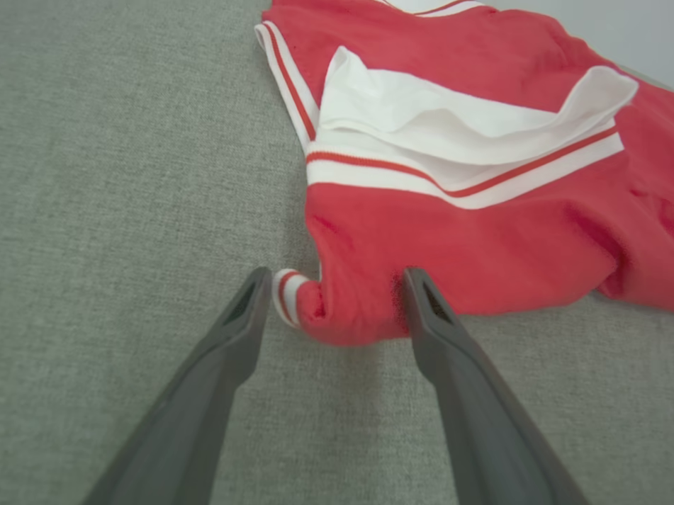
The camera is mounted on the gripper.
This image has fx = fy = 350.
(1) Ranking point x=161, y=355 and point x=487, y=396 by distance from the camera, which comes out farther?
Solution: point x=161, y=355
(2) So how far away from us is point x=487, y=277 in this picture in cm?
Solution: 12 cm
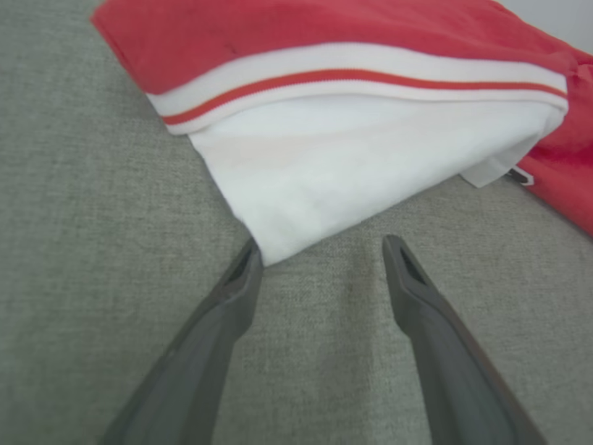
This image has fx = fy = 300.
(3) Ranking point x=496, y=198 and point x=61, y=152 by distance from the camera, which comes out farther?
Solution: point x=496, y=198
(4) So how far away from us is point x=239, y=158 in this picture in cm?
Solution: 10 cm
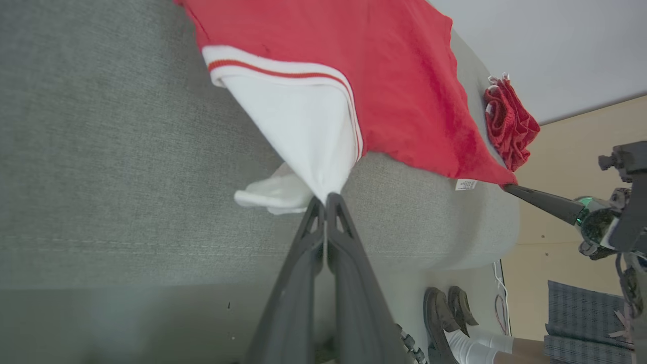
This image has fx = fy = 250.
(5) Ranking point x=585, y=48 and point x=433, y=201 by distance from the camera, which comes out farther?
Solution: point x=585, y=48
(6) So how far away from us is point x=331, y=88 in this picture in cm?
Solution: 13 cm
